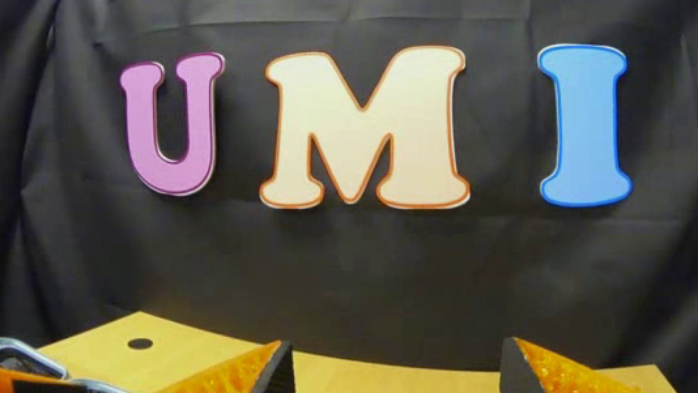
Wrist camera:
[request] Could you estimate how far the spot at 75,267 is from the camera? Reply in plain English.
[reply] Maybe 104 centimeters.
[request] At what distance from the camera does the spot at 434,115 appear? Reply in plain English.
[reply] About 73 centimeters from the camera.
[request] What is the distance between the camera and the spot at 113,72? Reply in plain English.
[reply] 92 centimeters, roughly.
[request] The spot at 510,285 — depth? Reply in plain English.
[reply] 72 centimeters.
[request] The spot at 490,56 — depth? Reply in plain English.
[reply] Around 69 centimeters.
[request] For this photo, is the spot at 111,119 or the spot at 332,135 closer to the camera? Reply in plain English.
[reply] The spot at 332,135 is nearer the lens.
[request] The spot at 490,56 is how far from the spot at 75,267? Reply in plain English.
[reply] 125 centimeters or so.
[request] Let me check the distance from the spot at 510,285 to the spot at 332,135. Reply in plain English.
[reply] It comes to 46 centimeters.
